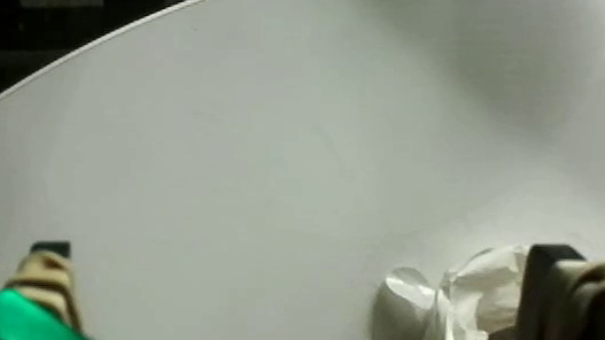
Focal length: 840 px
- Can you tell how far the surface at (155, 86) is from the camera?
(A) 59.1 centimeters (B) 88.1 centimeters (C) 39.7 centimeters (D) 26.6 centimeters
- C
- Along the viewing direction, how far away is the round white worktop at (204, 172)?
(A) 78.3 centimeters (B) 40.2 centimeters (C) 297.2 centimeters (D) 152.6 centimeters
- B
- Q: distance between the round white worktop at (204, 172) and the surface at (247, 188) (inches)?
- 0.9 inches
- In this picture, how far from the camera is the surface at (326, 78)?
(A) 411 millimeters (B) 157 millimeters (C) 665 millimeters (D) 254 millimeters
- A
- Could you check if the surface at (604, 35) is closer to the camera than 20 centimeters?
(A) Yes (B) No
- B
